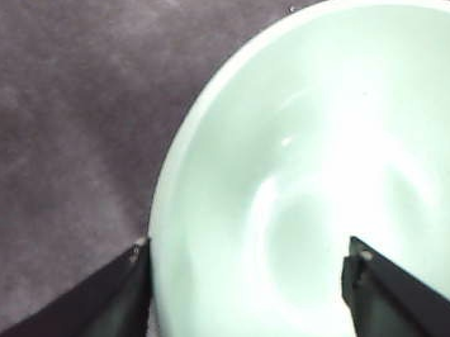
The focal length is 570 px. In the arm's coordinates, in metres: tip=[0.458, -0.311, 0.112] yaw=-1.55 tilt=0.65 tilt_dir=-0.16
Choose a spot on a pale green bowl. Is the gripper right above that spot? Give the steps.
Pale green bowl: pixel (397, 120)
Spot straight below the gripper: (227, 271)
Gap right in the picture ≈ 0.062 m
Gap up in the picture ≈ 0.054 m
Picture right, in the arm's axes = (cos(yaw), sin(yaw)) = (cos(-1.55), sin(-1.55)) = (0.021, -1.000)
Picture up, in the arm's axes = (-sin(yaw), cos(yaw)) = (1.000, 0.021)
Move = gap right × picture right + gap up × picture up = 0.062 × (0.021, -1.000) + 0.054 × (1.000, 0.021) = (0.055, -0.061) m
New position = tip + move = (0.458, -0.311) + (0.055, -0.061) = (0.513, -0.372) m
Distance to move = √(0.055² + (-0.061)²) = 0.082 m
Lined up (within 0.02 m)? 0.082 ≥ 0.02, so no
